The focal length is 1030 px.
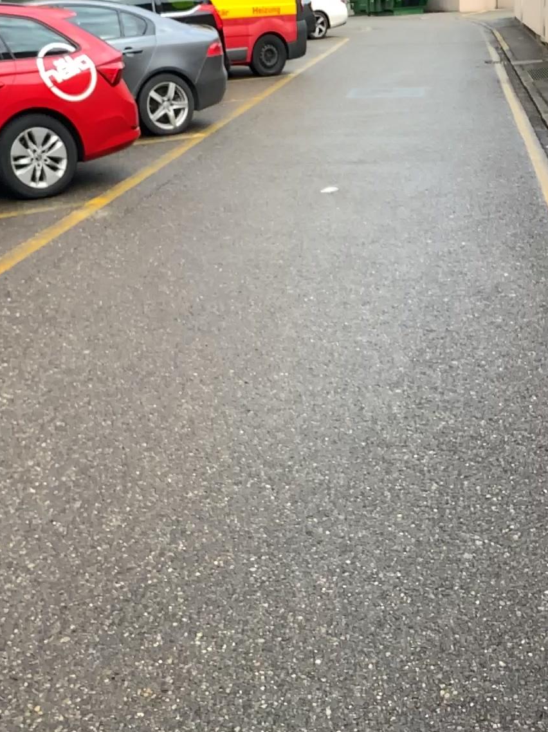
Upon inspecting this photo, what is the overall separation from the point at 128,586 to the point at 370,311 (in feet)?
7.52

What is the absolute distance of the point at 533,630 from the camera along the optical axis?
2.52 m

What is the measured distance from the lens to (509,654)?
244 centimetres

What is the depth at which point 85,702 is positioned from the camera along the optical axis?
236cm

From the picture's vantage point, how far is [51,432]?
3.75m

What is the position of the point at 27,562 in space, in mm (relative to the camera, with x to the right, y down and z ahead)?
(-689, 549, 2941)

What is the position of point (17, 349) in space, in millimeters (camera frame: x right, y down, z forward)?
(-1115, -70, 4534)

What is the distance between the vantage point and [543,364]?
4150 mm

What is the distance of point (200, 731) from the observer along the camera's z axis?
2.26m

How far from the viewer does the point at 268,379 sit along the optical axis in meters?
4.10

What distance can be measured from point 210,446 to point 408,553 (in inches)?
36.9

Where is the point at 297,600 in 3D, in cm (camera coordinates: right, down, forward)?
(6, 61, 270)

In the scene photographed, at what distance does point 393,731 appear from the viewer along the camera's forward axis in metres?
2.22

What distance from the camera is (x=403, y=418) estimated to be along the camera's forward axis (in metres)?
3.73
